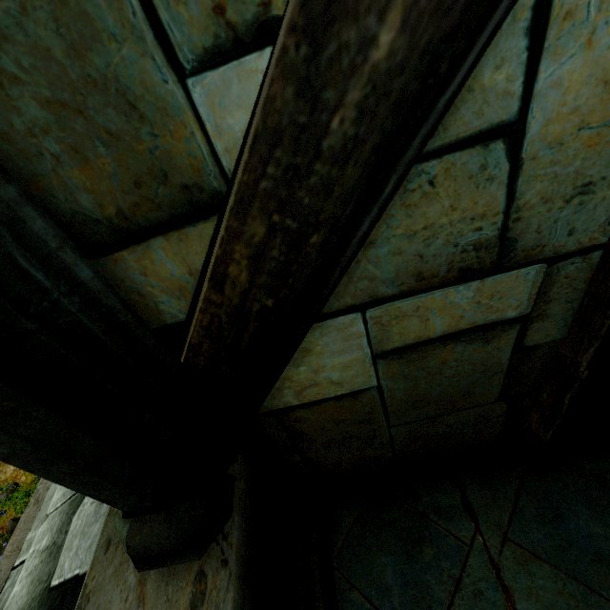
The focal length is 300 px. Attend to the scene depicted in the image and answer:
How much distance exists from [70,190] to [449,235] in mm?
859

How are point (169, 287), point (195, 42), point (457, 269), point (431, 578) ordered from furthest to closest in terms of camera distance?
point (431, 578), point (457, 269), point (169, 287), point (195, 42)

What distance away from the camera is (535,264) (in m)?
0.89

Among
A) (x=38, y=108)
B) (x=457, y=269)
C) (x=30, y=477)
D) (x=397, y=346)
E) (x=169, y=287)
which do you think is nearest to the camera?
(x=38, y=108)

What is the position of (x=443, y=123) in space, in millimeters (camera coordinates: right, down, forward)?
(282, -370, 621)

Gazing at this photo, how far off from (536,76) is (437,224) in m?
0.32

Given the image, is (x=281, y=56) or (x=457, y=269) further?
(x=457, y=269)

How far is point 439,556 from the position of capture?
1.47 metres

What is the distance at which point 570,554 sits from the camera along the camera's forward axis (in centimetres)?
135

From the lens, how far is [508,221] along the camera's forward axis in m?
0.79

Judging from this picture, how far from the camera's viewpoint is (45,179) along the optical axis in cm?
57

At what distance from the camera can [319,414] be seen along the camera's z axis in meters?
1.32

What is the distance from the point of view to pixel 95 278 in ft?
2.24

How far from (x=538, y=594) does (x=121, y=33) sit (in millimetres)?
2235

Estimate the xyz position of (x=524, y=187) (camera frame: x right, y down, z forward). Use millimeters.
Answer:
(526, -282, 730)

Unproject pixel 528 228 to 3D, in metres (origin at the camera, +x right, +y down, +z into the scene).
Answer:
(0.59, -0.20, 0.81)

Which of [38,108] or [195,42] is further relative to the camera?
[38,108]

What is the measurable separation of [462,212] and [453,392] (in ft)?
2.82

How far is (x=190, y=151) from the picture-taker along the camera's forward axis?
568mm

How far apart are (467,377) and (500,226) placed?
0.70m

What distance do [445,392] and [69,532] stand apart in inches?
83.9

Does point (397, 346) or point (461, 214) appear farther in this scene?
point (397, 346)

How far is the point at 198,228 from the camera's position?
668mm
